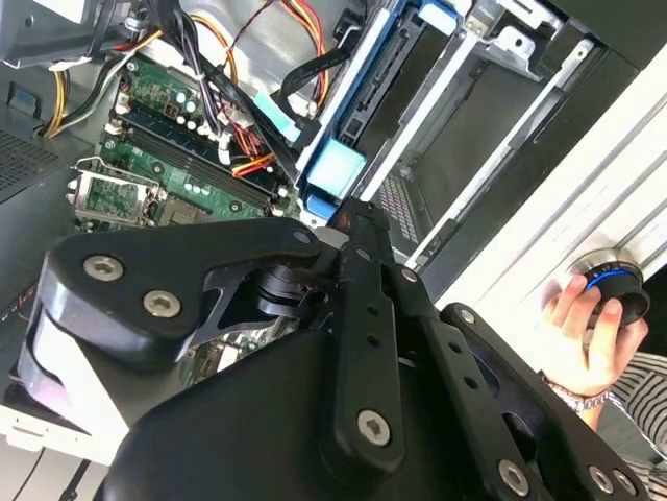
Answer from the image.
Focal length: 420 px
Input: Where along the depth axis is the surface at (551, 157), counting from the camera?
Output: I'd say 19.0 centimeters.
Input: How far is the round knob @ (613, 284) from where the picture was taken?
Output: The round knob @ (613, 284) sits about 39.3 centimeters away.
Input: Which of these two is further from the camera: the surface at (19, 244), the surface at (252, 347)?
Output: The surface at (252, 347) is more distant.
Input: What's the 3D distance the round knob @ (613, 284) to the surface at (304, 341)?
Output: About 41.4 centimeters apart.
